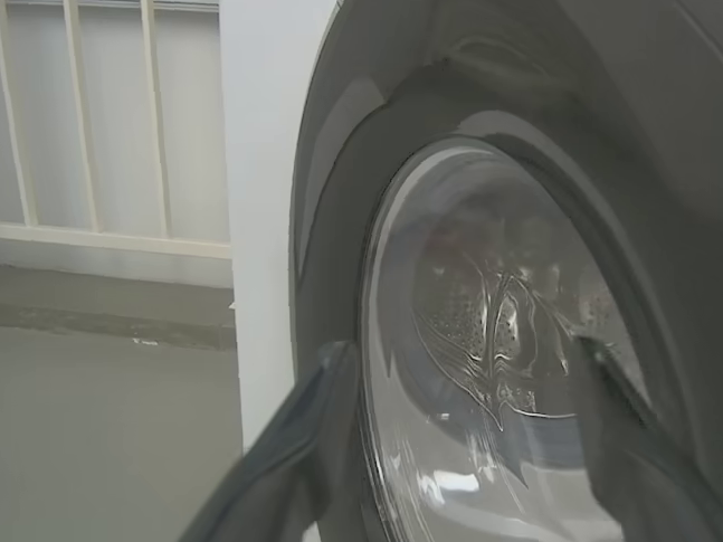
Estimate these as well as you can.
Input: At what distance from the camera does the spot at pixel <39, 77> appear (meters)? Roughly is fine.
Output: I'd say 1.30 meters.
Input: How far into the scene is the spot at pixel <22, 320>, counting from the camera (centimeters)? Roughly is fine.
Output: 147 centimeters, roughly.
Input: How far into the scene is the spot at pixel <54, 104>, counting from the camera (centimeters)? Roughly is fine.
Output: Roughly 132 centimeters.
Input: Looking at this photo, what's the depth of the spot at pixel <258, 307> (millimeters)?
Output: Roughly 515 millimeters.
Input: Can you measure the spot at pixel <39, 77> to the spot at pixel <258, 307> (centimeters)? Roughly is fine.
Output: ~110 centimeters
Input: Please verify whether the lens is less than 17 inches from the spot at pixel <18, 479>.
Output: No
